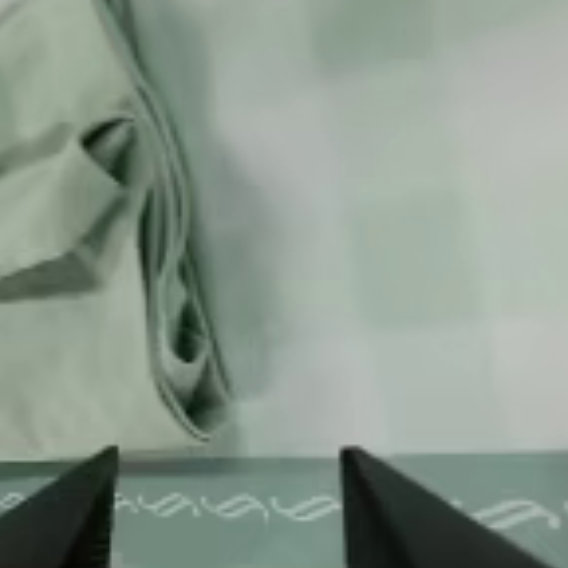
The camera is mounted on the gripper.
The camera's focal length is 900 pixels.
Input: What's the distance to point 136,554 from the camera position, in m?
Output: ~0.398 metres
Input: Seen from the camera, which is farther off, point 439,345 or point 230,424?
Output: Point 230,424
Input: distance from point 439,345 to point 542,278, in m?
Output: ~0.040 metres
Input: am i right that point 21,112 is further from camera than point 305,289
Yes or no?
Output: Yes
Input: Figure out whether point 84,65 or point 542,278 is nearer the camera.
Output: Point 542,278
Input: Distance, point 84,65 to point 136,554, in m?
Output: ~0.212 metres
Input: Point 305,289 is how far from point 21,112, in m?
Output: ~0.152 metres
